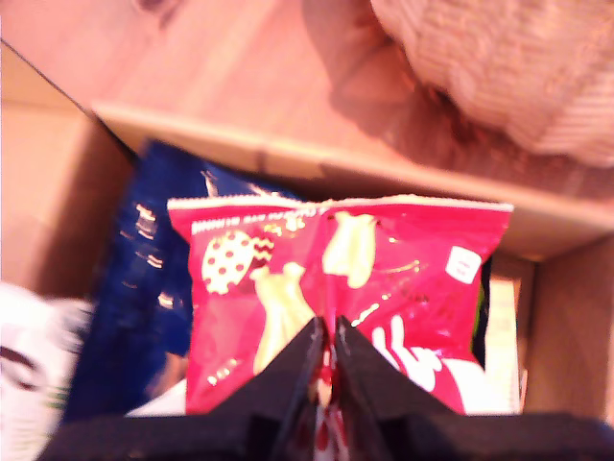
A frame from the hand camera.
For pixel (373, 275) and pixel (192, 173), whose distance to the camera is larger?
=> pixel (192, 173)
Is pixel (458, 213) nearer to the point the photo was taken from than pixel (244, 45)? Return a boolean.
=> true
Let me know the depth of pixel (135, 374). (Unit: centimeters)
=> 15.0
